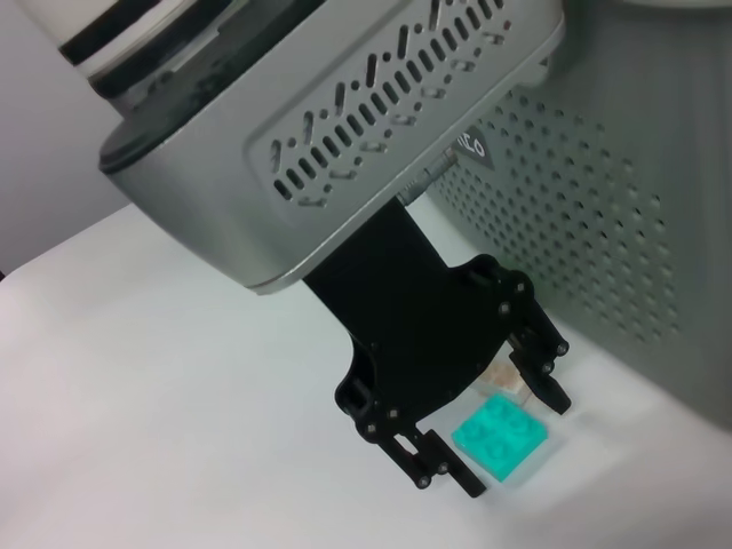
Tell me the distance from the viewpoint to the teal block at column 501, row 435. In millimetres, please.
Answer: 314 millimetres
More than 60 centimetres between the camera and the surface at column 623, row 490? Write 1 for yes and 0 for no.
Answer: 0
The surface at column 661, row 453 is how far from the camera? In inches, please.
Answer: 11.4 inches
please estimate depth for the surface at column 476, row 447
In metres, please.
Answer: 0.314 metres
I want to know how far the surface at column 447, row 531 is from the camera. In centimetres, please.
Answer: 29.9 centimetres
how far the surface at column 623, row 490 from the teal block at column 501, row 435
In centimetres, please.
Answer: 5.5 centimetres
